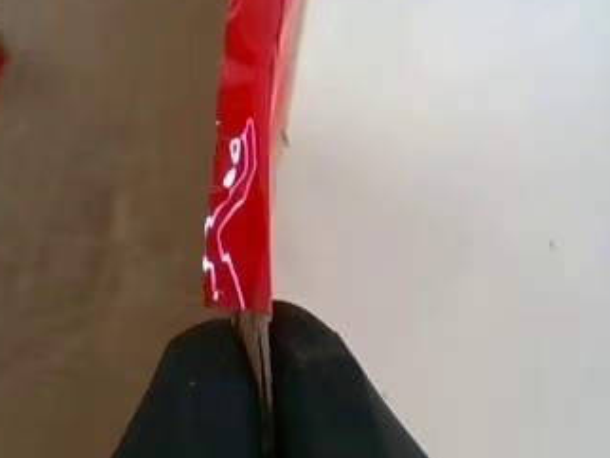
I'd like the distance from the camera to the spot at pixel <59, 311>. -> 109 millimetres.
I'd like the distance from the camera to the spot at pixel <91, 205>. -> 119 millimetres.
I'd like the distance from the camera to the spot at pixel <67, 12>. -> 134 millimetres.
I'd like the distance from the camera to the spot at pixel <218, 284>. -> 81 millimetres.
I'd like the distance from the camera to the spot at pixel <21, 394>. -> 101 millimetres.
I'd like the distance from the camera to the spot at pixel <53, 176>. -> 120 millimetres.
